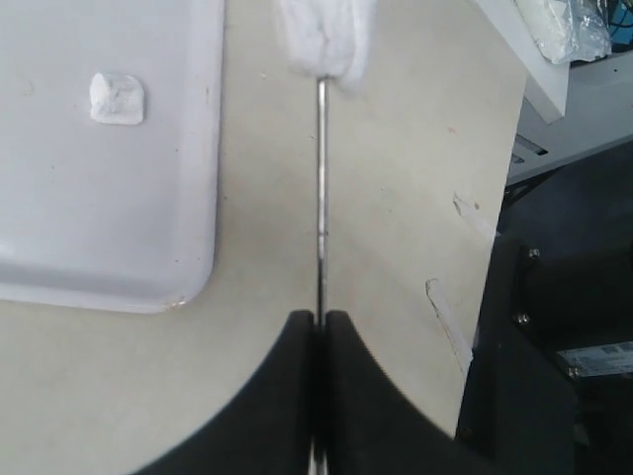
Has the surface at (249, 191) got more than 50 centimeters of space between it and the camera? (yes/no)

No.

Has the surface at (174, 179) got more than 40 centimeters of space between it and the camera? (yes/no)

No.

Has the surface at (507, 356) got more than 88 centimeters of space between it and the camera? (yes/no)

No.

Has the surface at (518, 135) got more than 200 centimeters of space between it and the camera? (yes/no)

No.

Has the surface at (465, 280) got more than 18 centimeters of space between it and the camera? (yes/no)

Yes.

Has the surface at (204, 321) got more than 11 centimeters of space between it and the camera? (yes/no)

Yes.

